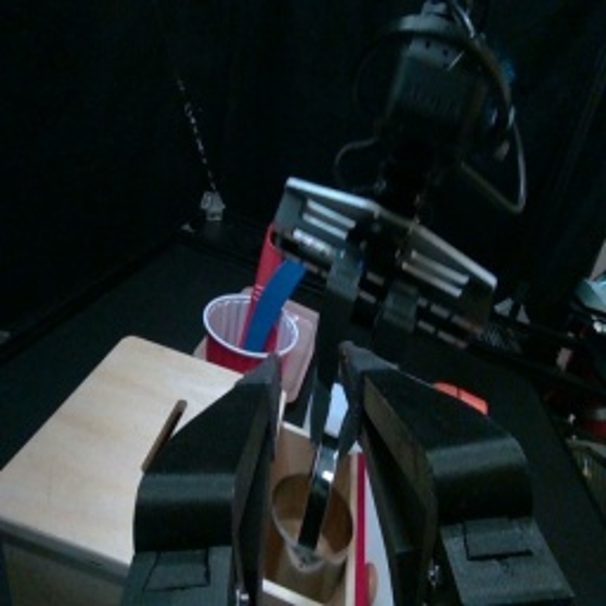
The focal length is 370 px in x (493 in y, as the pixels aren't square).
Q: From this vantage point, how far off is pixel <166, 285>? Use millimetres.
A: 625
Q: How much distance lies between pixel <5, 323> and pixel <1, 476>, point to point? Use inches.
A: 12.2
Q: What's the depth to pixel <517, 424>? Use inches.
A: 22.0
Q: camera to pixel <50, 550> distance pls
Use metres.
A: 0.187
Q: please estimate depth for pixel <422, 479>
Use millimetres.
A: 76
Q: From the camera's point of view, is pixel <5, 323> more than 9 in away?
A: Yep.
